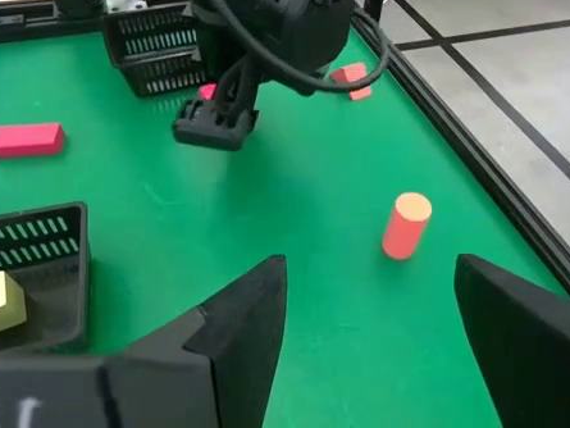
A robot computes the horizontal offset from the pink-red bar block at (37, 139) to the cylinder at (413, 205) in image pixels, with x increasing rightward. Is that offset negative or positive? positive
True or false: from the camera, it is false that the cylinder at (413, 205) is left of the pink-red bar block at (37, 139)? true
